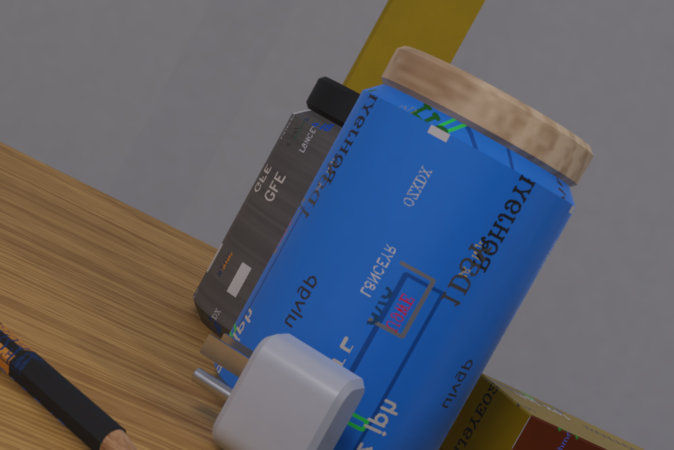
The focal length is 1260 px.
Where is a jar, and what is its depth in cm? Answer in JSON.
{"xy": [418, 245], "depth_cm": 39.8}
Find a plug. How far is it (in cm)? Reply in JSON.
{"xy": [279, 394], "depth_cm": 36.0}
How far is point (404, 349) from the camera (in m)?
0.402
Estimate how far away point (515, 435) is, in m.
0.494
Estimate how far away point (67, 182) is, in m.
0.681
